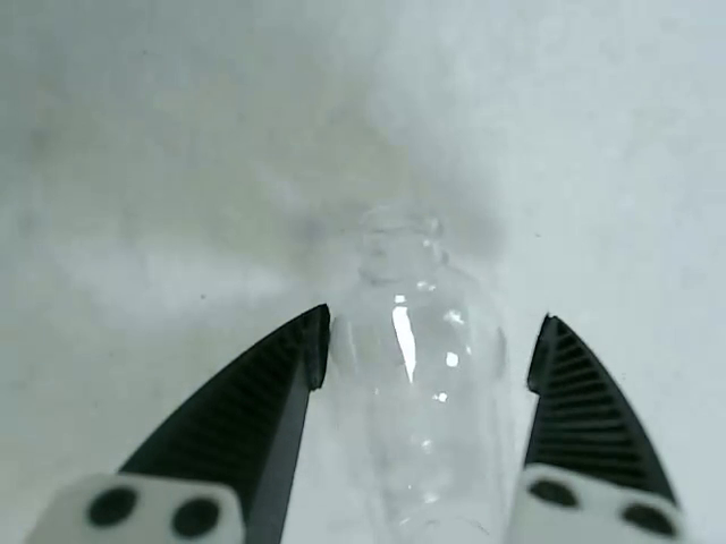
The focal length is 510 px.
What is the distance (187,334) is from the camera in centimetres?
15.1

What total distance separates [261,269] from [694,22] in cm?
13.8

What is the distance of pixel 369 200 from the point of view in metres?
0.145

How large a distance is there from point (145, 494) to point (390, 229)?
0.308 feet

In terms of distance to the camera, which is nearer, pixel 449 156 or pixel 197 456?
pixel 197 456

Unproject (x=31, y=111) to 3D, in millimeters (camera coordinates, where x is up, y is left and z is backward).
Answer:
(40, 84, -126)

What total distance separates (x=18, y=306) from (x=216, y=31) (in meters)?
0.092

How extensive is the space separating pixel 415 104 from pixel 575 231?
62mm

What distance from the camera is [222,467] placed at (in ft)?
0.279

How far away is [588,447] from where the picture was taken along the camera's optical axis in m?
0.086

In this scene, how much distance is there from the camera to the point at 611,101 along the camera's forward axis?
0.144 meters

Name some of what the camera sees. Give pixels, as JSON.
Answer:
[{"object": "clear bottle", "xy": [423, 373]}]

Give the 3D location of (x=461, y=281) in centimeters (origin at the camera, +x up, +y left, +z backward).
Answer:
(-0.3, -2.6, -15.3)

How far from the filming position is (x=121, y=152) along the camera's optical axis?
0.134 metres

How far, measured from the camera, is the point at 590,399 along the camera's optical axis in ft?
0.322

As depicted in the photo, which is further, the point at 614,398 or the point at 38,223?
the point at 38,223

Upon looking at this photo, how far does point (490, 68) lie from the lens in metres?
0.138
